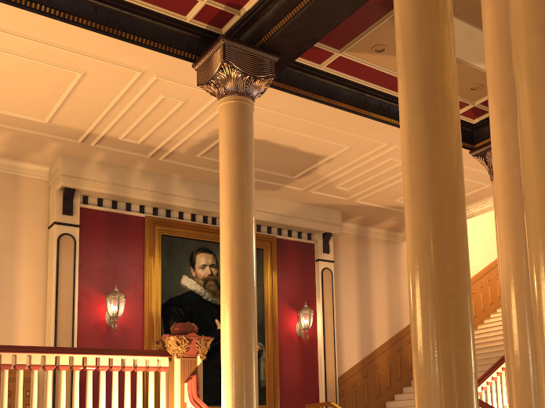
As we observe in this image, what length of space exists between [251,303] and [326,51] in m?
3.07

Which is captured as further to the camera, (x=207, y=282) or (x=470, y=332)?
(x=207, y=282)

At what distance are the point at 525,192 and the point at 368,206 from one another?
33.4ft

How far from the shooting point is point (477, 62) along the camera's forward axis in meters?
8.15

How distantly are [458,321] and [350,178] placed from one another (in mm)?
8476

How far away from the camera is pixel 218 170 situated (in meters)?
11.5

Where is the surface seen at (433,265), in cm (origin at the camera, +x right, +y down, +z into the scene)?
(86, 32, 361)

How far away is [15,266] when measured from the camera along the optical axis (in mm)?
10661

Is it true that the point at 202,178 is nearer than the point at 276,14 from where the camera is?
No

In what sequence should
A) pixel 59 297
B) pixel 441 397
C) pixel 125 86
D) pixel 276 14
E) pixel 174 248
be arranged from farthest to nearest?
pixel 174 248 → pixel 59 297 → pixel 125 86 → pixel 276 14 → pixel 441 397

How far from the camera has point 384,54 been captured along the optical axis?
8023 mm

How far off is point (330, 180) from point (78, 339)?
484 cm

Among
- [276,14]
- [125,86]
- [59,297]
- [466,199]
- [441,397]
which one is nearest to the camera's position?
[441,397]

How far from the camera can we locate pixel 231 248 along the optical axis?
264 inches

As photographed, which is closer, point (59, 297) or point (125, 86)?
point (125, 86)

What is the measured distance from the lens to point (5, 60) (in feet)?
27.7

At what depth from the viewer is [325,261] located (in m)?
13.4

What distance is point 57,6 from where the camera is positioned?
693cm

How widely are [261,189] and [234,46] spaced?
5382 millimetres

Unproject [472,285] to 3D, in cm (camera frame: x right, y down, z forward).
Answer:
(482, 192, 1601)

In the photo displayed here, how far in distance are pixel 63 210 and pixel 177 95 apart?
9.91 ft

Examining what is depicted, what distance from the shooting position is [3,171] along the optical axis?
11.0 m

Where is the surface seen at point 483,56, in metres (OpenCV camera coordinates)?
(2.40, -1.68, 8.04)
